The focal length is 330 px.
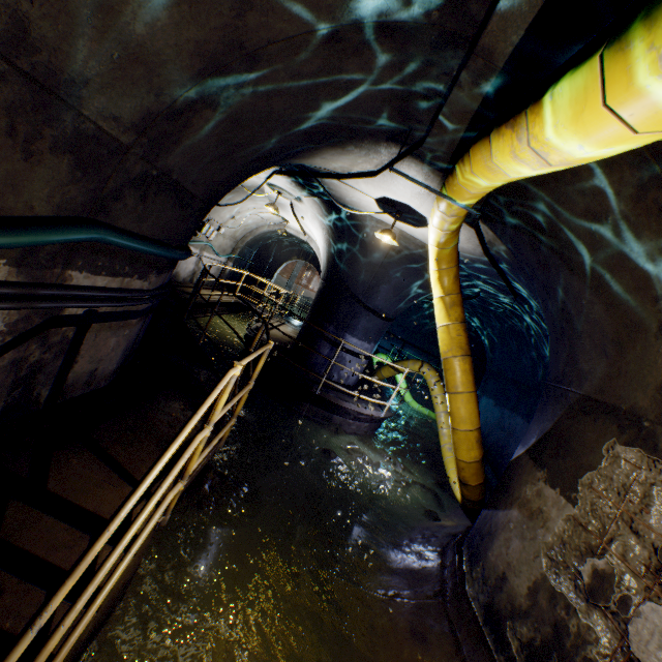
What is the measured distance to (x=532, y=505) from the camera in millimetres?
3412

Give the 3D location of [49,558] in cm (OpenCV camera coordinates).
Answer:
(-168, 135, 197)

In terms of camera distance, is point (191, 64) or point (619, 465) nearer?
point (191, 64)

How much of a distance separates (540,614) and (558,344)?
278 cm

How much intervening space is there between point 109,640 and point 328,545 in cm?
261

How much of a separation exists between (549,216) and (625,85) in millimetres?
2659

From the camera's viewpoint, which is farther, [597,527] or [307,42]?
[597,527]

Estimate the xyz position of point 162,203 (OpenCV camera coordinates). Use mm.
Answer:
(-1470, -1117, 2895)

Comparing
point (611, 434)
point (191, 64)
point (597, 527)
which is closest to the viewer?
point (191, 64)

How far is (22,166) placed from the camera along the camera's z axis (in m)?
1.72

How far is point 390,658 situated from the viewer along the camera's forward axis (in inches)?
122

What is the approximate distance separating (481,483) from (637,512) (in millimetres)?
2743

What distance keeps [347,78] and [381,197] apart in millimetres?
2796

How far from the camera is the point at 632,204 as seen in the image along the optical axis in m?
2.44

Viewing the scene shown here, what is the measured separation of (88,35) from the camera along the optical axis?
156 centimetres

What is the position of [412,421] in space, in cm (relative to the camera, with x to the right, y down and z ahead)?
(299, 333, 1217)

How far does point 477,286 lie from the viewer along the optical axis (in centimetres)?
820

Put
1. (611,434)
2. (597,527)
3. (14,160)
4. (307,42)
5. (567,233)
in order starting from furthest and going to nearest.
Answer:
(567,233)
(611,434)
(597,527)
(307,42)
(14,160)

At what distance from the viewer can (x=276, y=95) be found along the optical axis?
265 cm

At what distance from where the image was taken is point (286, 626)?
3.13m

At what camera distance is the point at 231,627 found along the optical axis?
2.89m

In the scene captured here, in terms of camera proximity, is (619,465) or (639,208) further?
(619,465)

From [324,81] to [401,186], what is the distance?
2.20 meters
